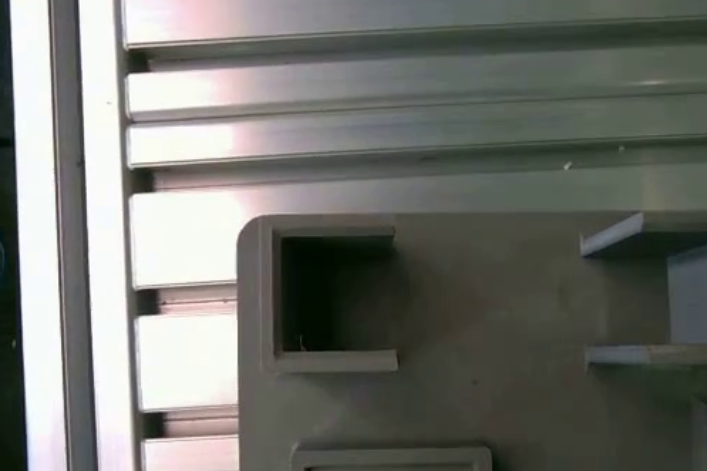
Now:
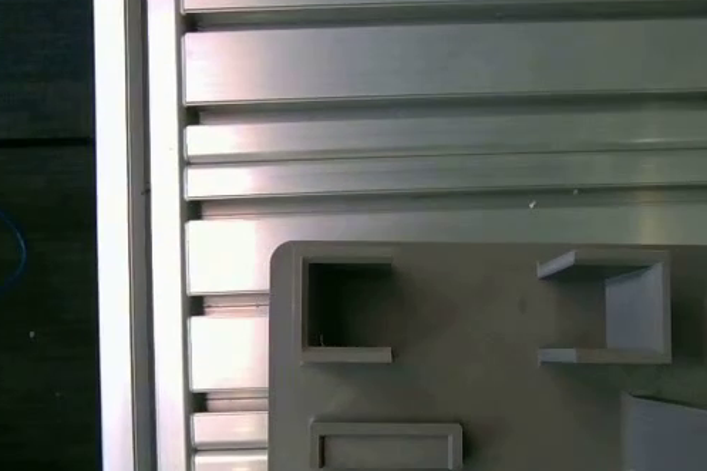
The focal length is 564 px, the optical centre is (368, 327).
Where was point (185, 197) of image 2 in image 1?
[129, 164]
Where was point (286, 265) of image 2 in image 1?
[256, 245]
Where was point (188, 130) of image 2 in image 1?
[130, 79]
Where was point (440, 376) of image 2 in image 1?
[459, 385]
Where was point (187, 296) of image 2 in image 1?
[133, 290]
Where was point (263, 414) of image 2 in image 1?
[235, 439]
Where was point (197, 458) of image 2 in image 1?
out of view
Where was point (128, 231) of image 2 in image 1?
[57, 209]
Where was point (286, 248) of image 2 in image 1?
[256, 224]
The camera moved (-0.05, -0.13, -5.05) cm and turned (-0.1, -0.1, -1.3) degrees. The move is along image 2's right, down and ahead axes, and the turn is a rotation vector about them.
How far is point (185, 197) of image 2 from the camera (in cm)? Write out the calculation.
Same point in image 1: (129, 164)
Lens distortion: small
Corrected for the turn = (129, 164) rotated by (0.1, 0.1, 1.3) degrees = (134, 158)
Parallax in x = 134 - 185 = -51 px
Pixels from centre = 134 - 368 = -234 px
Depth = (focal length * move right - pixels from centre * move ahead) / parallax = (564 * (-0.05) - (-234) * (-5.05)) / (-51) = (-28.2 - 1181.7) / (-51) = -1209.9 / (-51) = 23.7 cm
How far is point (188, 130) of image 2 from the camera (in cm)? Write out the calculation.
Same point in image 1: (130, 79)
Lens distortion: small
Corrected for the turn = (130, 79) rotated by (0.1, 0.1, 1.3) degrees = (137, 73)
Parallax in y = 73 - 130 = -57 px
Pixels from centre = 73 - 327 = -254 px
Depth = (focal length * move down - pixels from centre * move ahead) / parallax = (564 * (-0.13) - (-254) * (-5.05)) / (-57) = (-73.32 - 1282.7) / (-57) = -1356.02 / (-57) = 23.8 cm
